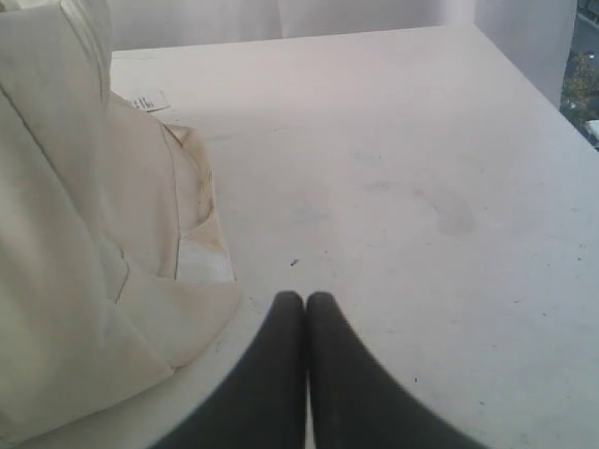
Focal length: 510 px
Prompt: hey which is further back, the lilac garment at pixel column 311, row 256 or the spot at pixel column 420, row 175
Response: I don't see any lilac garment in this image.

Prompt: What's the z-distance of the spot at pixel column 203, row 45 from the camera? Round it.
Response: approximately 72 cm

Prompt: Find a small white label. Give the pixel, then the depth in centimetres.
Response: column 153, row 100, 56 cm

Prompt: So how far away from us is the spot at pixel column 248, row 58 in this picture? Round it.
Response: approximately 65 cm

